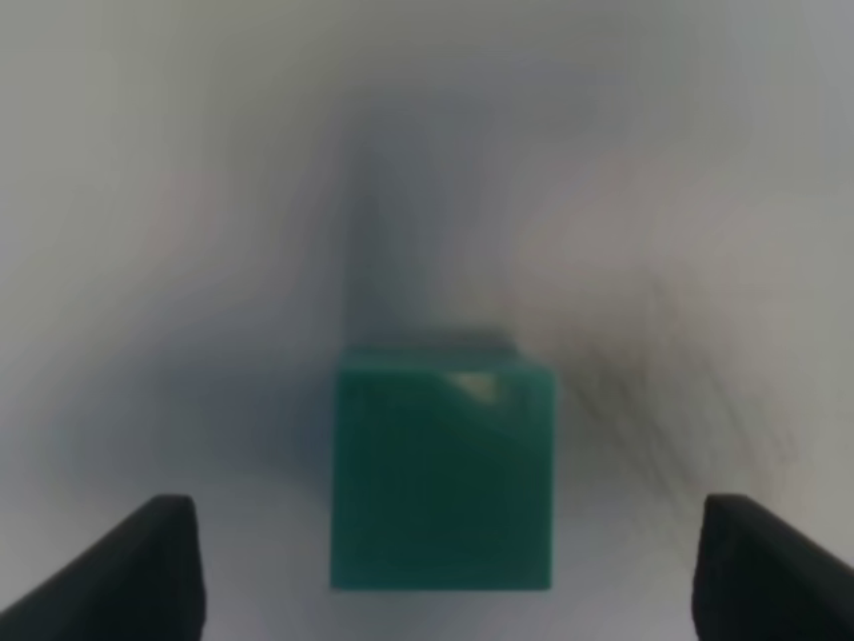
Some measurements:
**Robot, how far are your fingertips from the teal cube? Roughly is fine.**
0.02m

